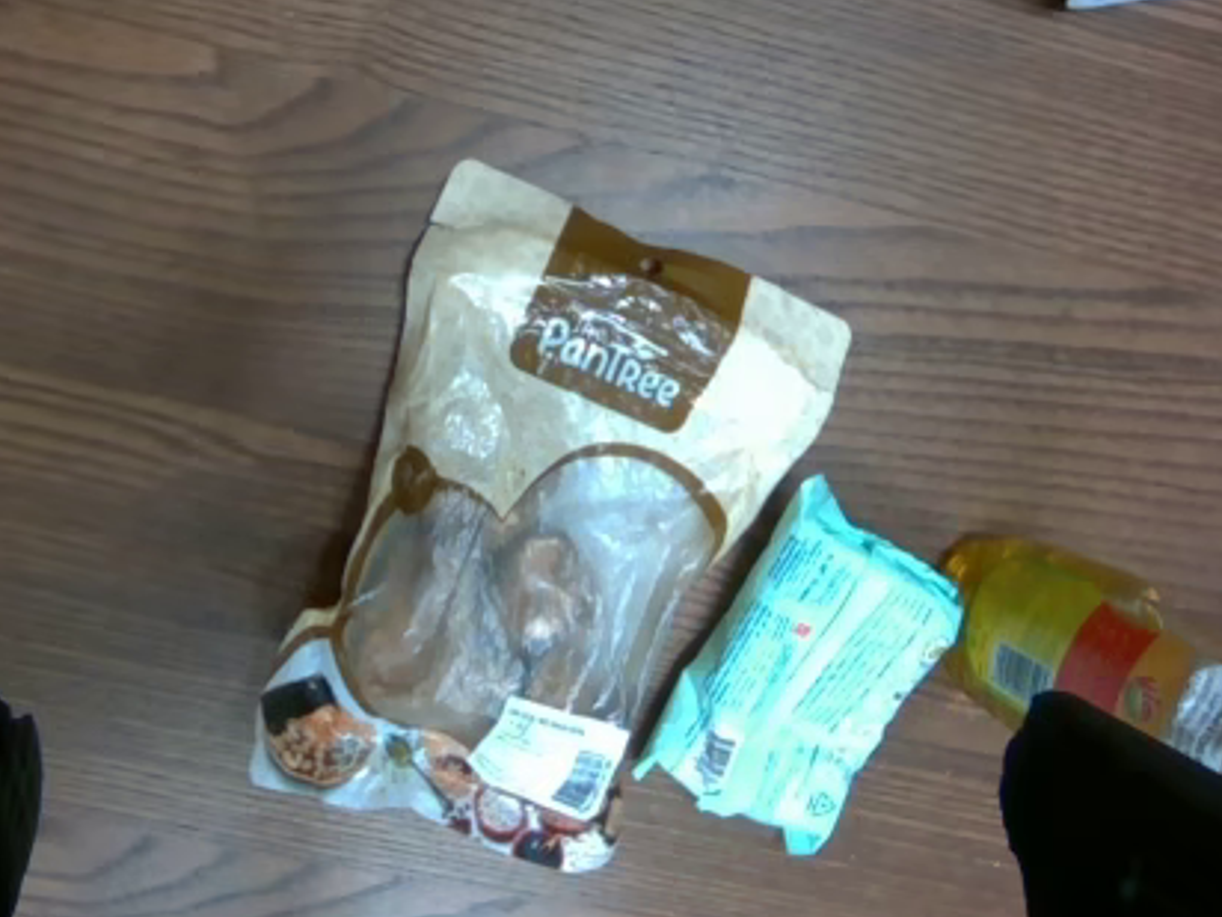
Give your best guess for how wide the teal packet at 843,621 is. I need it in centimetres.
Something like 7 cm.

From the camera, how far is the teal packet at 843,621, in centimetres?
The camera is 33 cm from the teal packet at 843,621.

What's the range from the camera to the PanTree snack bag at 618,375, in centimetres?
Somewhere near 33 cm.

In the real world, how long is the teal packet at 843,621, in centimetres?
It comes to about 12 cm.

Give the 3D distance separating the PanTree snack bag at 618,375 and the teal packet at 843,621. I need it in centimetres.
~12 cm

